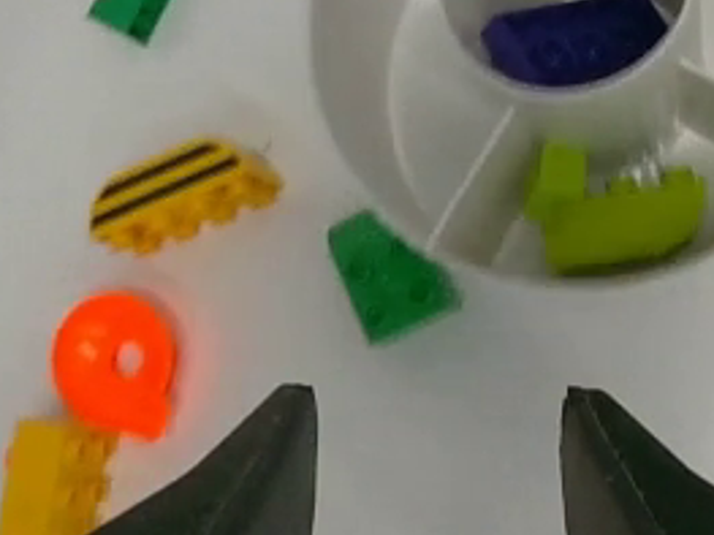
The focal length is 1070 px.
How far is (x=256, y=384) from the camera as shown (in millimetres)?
388

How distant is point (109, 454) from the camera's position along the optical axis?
1.315ft

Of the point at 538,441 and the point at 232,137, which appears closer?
the point at 538,441

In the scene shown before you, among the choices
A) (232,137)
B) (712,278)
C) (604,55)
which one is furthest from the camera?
(232,137)

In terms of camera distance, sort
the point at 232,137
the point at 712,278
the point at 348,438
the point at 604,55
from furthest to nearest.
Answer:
the point at 232,137
the point at 348,438
the point at 712,278
the point at 604,55

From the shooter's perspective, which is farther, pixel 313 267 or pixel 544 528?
pixel 313 267

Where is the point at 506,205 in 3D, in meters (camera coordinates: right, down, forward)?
(0.042, -0.017, 0.297)

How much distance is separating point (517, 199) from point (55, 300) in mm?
201

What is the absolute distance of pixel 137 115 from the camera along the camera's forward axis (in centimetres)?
41.7

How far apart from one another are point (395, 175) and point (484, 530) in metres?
0.12

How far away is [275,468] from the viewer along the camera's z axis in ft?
0.37

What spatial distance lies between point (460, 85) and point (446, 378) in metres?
0.10

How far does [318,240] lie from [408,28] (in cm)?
8.1

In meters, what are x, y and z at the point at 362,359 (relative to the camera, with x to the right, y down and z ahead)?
(0.002, 0.032, 0.377)

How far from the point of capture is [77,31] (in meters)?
0.43

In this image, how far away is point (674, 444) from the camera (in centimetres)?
34.0

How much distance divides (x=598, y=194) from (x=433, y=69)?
0.296 ft

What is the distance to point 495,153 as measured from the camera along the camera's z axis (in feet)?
0.91

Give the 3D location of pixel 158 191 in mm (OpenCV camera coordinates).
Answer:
(-67, -26, 376)

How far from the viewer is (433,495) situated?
0.36 meters

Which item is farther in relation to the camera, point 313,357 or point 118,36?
point 118,36

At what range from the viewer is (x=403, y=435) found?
369 millimetres

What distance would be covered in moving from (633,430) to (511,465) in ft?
0.79
